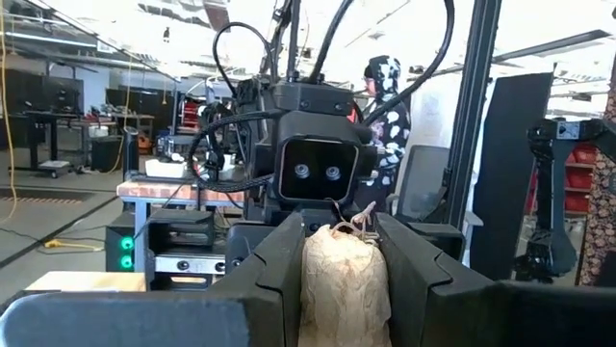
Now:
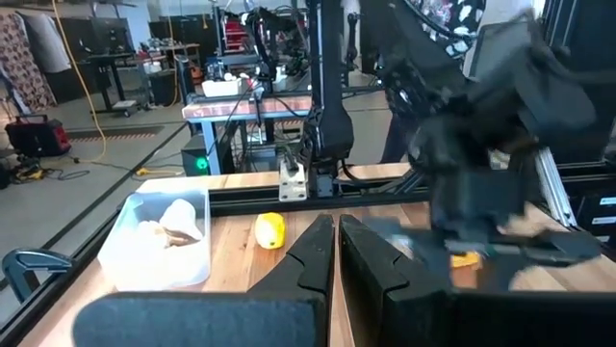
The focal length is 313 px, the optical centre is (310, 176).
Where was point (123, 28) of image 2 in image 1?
[76, 91]
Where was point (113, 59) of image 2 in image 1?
[55, 117]
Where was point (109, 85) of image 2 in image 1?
[42, 141]
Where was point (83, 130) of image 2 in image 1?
out of view
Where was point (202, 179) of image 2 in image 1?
[116, 277]
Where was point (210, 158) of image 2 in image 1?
[137, 240]
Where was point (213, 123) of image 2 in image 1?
[148, 204]
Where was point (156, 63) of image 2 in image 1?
[103, 127]
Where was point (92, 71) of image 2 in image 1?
[26, 125]
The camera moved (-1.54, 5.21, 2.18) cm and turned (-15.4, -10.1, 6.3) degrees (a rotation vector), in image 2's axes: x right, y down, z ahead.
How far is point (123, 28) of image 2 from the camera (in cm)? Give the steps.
Same point in image 1: (76, 91)
Lens distortion: small
With the camera's turn undone = (76, 91) rotated by (15.4, 10.1, -6.3) degrees = (123, 32)
Shift in y = 32 - 28 = 4 px, too small to triangulate
Depth ≈ 469.2 cm
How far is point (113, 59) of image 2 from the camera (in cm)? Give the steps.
Same point in image 1: (55, 117)
Lens distortion: small
With the camera's turn undone = (55, 117) rotated by (15.4, 10.1, -6.3) degrees = (113, 62)
Shift in y = 62 - 59 = 3 px, too small to triangulate
Depth ≈ 479.7 cm
